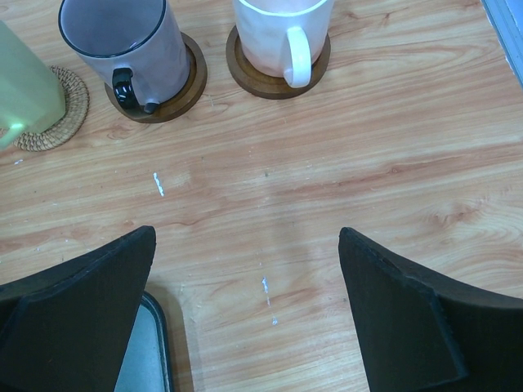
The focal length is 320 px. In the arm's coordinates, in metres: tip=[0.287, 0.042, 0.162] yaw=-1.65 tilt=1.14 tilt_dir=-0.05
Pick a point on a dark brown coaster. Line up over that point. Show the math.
Dark brown coaster: pixel (265, 86)
Going straight down, the gripper lands at: (262, 258)
Error right in the image ~ 0.005 m
Error up in the image ~ 0.170 m
Image right, in the arm's axes = (cos(yaw), sin(yaw)) = (cos(-1.65), sin(-1.65)) = (-0.079, -0.997)
Image up, in the arm's axes = (-sin(yaw), cos(yaw)) = (0.997, -0.079)
Move = error right * image right + error up * image up = 0.005 * (-0.079, -0.997) + 0.170 * (0.997, -0.079) = (0.169, -0.018) m
Target = tip + move = (0.287, 0.042) + (0.169, -0.018) = (0.456, 0.024) m
Length of the move = sqrt(0.169**2 + (-0.018)**2) = 0.170 m
Lined up before the move (within 0.02 m)? 0.170 >= 0.02, so no
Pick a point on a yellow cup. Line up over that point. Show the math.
Yellow cup: pixel (31, 91)
Going straight down, the gripper lands at: (262, 258)
Error right in the image ~ -0.199 m
Error up in the image ~ 0.138 m
Image right, in the arm's axes = (cos(yaw), sin(yaw)) = (cos(-1.65), sin(-1.65)) = (-0.079, -0.997)
Image up, in the arm's axes = (-sin(yaw), cos(yaw)) = (0.997, -0.079)
Move = error right * image right + error up * image up = -0.199 * (-0.079, -0.997) + 0.138 * (0.997, -0.079) = (0.153, 0.188) m
Target = tip + move = (0.287, 0.042) + (0.153, 0.188) = (0.440, 0.230) m
Length of the move = sqrt(0.153**2 + 0.188**2) = 0.242 m
Lined up before the move (within 0.02 m)? 0.242 >= 0.02, so no
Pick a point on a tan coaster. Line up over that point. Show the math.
Tan coaster: pixel (64, 130)
Going straight down, the gripper lands at: (262, 258)
Error right in the image ~ -0.208 m
Error up in the image ~ 0.131 m
Image right, in the arm's axes = (cos(yaw), sin(yaw)) = (cos(-1.65), sin(-1.65)) = (-0.079, -0.997)
Image up, in the arm's axes = (-sin(yaw), cos(yaw)) = (0.997, -0.079)
Move = error right * image right + error up * image up = -0.208 * (-0.079, -0.997) + 0.131 * (0.997, -0.079) = (0.147, 0.197) m
Target = tip + move = (0.287, 0.042) + (0.147, 0.197) = (0.434, 0.239) m
Length of the move = sqrt(0.147**2 + 0.197**2) = 0.246 m
Lined up before the move (within 0.02 m)? 0.246 >= 0.02, so no
